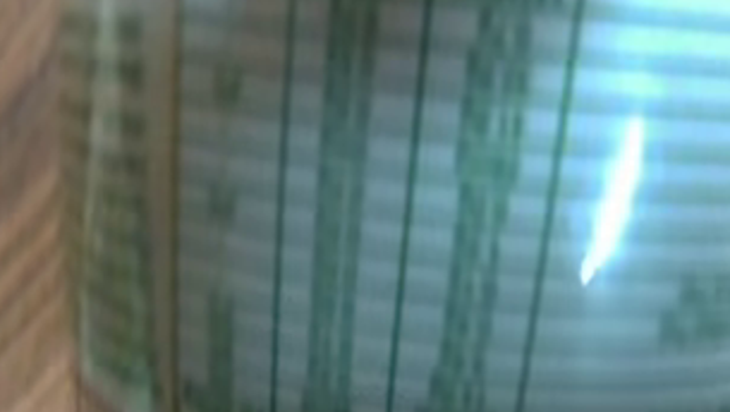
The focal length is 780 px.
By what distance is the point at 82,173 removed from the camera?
0.11 metres

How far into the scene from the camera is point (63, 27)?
0.344ft

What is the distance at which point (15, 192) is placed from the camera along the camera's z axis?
11.6cm

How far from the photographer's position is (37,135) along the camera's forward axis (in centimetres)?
11.3
